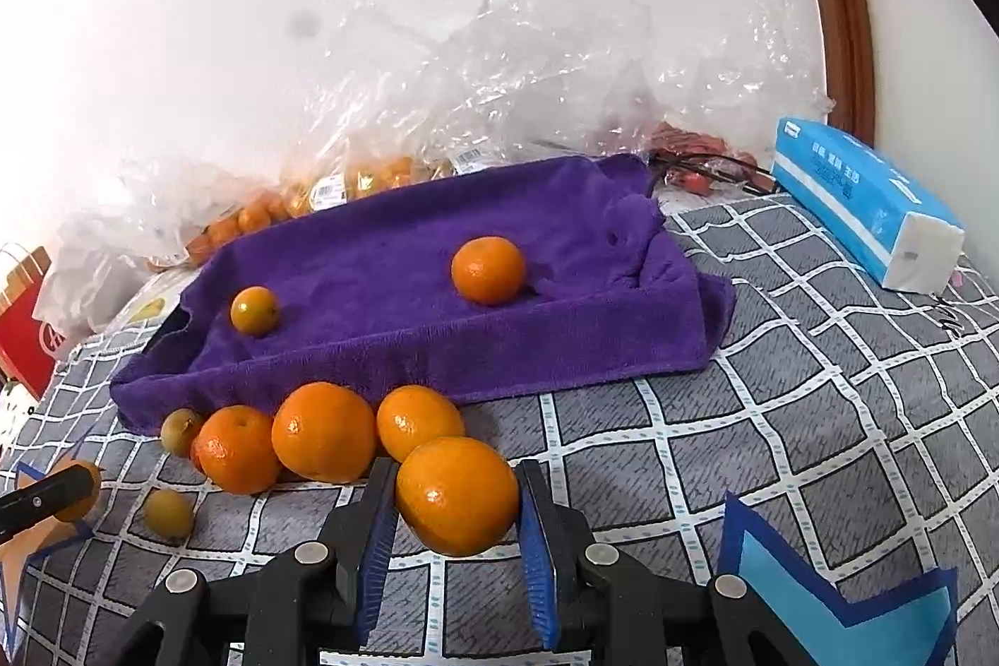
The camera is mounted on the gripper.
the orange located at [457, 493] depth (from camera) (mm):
100
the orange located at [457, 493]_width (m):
0.029
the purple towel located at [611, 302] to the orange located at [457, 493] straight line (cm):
10.5
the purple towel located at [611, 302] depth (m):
0.165
